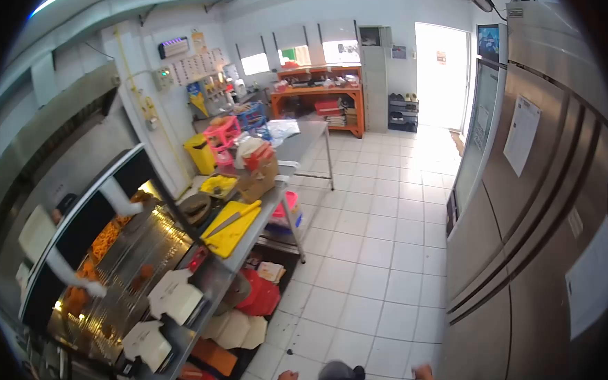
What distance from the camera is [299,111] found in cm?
363.6

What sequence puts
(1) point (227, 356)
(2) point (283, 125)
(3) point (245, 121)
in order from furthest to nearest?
(2) point (283, 125)
(3) point (245, 121)
(1) point (227, 356)

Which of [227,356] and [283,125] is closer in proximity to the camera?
[227,356]

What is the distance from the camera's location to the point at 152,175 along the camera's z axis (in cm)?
267.6

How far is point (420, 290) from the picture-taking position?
1.40 meters

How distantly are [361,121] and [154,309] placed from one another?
3.47m

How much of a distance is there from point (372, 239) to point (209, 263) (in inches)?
60.27

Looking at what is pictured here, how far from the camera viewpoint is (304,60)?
496.1 cm

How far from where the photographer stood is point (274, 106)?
12.493 feet

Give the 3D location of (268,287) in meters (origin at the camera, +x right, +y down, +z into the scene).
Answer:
(-0.241, 0.662, 1.323)

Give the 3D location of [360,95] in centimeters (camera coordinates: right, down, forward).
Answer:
(88.6, -148.4, 299.1)

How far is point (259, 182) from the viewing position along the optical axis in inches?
47.07

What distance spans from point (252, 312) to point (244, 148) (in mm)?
1132

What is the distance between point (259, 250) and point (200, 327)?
104.6 cm

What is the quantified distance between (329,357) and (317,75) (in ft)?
12.68

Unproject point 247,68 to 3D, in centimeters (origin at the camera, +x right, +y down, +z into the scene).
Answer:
(-113.6, -252.9, 375.0)

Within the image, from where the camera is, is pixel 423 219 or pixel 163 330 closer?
pixel 163 330

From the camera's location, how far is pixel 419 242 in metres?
1.78

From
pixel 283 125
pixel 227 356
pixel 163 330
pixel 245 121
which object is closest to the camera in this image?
pixel 163 330

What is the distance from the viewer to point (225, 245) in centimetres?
101.4

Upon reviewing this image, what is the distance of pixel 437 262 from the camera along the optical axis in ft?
5.11

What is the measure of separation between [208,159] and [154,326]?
2.83m

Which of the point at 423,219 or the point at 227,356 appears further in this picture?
the point at 423,219
